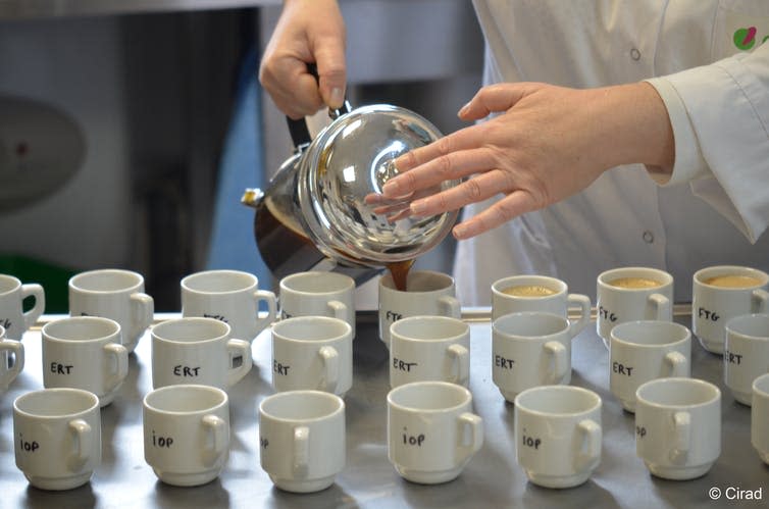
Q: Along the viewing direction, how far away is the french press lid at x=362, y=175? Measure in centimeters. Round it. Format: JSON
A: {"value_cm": 140}
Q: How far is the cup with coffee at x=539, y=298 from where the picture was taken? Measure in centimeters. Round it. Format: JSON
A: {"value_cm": 143}
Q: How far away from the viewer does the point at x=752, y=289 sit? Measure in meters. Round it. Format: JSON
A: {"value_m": 1.43}
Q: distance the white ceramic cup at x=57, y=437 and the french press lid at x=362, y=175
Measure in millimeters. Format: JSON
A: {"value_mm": 311}
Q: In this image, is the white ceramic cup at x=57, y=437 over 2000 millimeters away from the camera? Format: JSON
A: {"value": false}
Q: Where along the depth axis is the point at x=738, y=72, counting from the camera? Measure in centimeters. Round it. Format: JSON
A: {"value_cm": 141}
